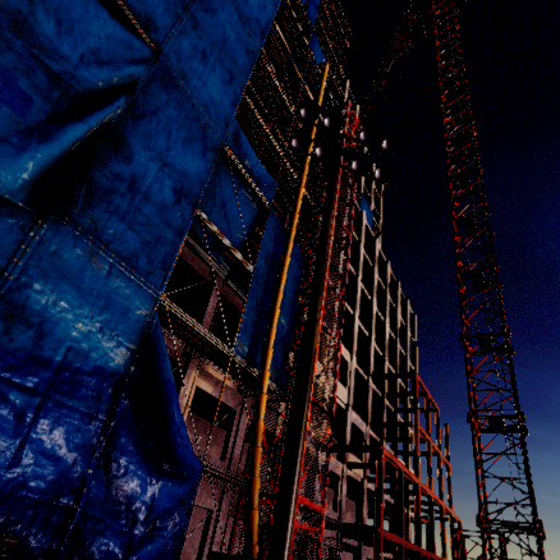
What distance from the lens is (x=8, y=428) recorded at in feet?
29.0

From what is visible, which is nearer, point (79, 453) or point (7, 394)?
point (7, 394)

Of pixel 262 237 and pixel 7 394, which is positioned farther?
pixel 262 237

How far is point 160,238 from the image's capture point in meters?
13.5

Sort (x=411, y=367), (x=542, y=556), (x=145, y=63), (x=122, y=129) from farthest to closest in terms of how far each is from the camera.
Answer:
(x=411, y=367)
(x=542, y=556)
(x=145, y=63)
(x=122, y=129)

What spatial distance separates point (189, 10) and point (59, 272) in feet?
42.4

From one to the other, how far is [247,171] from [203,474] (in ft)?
42.2

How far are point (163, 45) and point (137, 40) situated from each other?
1.64 meters

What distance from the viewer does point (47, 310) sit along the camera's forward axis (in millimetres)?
9993

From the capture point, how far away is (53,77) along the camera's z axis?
35.8ft

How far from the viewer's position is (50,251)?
1031 cm

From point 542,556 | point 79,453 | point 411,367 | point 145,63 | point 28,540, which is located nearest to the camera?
point 28,540

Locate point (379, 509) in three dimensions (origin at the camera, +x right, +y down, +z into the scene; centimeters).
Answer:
(519, 1193, 2088)

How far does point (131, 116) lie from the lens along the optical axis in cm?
1334

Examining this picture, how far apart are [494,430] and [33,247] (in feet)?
72.9

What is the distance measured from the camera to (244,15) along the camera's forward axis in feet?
70.0

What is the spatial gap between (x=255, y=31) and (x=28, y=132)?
53.3ft

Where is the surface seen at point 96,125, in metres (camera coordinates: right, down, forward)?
(-5.14, -4.34, 11.86)

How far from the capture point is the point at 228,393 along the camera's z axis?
18117mm

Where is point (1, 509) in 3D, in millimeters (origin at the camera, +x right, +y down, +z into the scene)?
(-5592, 4640, 8493)

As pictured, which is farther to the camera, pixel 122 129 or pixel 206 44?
pixel 206 44

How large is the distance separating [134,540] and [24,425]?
4.32 m

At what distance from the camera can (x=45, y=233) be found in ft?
33.7
